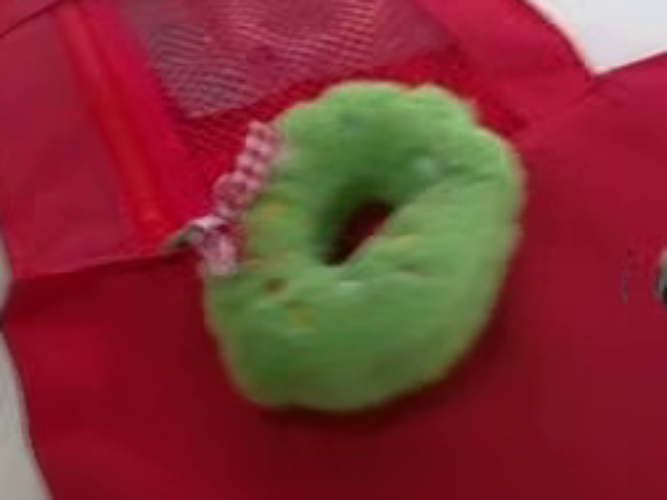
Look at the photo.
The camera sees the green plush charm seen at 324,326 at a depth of eight inches.
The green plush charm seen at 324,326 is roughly two inches across.
